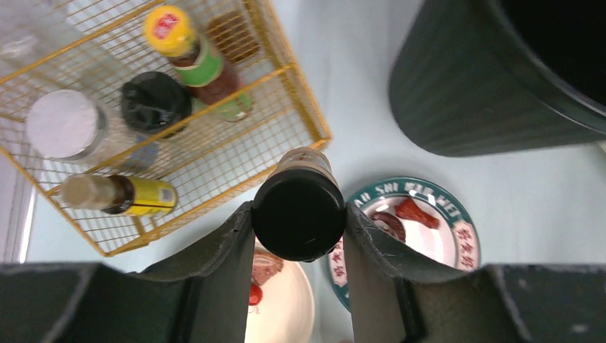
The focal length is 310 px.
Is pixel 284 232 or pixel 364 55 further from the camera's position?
pixel 364 55

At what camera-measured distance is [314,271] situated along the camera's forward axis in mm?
417

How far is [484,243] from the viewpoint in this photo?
1.369 ft

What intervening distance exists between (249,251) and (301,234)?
0.075 feet

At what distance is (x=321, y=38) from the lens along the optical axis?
0.444 metres

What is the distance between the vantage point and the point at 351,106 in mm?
435

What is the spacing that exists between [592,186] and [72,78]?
63.4cm

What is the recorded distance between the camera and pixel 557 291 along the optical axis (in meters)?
0.032

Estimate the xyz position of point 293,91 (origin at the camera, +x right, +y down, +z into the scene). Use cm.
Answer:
(-1.6, -10.7, 41.1)

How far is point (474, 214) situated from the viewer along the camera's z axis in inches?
16.55

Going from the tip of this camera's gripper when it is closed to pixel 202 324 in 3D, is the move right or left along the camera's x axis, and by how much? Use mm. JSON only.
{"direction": "left", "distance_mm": 20}

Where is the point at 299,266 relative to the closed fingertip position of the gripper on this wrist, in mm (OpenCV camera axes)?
(-6, 102, 245)

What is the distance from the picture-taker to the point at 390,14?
0.446 metres

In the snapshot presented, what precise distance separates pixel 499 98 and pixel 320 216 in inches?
6.39

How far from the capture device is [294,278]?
410 millimetres

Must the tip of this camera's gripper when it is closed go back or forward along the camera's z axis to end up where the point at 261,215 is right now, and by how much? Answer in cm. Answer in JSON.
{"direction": "back", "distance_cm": 2.1}

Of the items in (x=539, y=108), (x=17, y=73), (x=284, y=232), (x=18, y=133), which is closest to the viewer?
(x=284, y=232)

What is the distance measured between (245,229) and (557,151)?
491 mm

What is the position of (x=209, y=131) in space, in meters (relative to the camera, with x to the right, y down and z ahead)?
(-0.130, -0.054, 0.414)

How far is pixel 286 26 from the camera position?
446 millimetres

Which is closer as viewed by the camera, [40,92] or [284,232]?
[284,232]

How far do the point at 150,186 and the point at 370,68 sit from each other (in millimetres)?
325

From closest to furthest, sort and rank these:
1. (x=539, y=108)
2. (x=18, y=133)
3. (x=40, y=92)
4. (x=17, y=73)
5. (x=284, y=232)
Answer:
(x=284, y=232)
(x=539, y=108)
(x=17, y=73)
(x=40, y=92)
(x=18, y=133)

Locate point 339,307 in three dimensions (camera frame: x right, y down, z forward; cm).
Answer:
(4.6, 18.3, 41.3)

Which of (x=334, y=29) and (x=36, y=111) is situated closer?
(x=36, y=111)

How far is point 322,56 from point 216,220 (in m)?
0.276

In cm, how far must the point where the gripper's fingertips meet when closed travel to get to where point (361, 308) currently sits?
5.8
